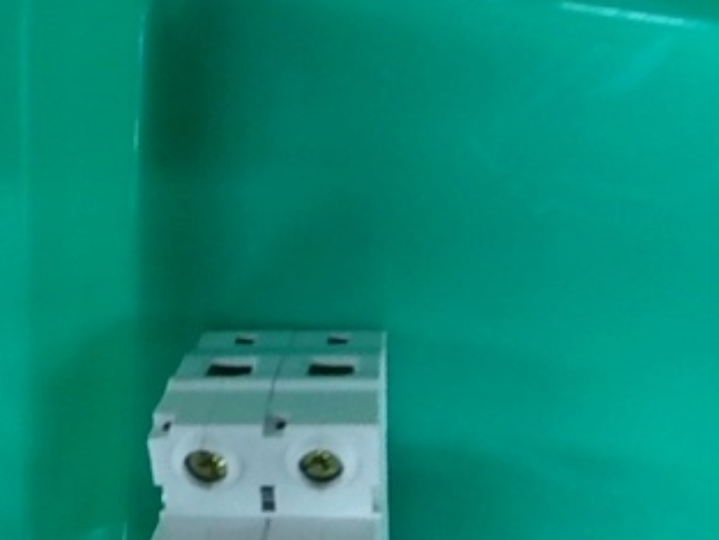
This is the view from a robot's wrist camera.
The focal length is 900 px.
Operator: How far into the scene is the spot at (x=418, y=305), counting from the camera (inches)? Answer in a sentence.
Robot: The spot at (x=418, y=305) sits 6.7 inches from the camera.
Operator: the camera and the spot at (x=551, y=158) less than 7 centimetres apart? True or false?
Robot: false
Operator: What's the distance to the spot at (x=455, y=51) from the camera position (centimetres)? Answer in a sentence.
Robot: The camera sees the spot at (x=455, y=51) at a depth of 15.5 centimetres.
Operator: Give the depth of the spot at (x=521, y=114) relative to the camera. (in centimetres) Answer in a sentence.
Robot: From the viewpoint of this photo, the spot at (x=521, y=114) is 15.8 centimetres away.
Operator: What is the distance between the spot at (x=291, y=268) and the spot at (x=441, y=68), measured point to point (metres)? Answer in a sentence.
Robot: The segment joining the spot at (x=291, y=268) and the spot at (x=441, y=68) has a length of 0.046 metres.
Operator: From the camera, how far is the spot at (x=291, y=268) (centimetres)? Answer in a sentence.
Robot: From the lens, the spot at (x=291, y=268) is about 16.9 centimetres away.
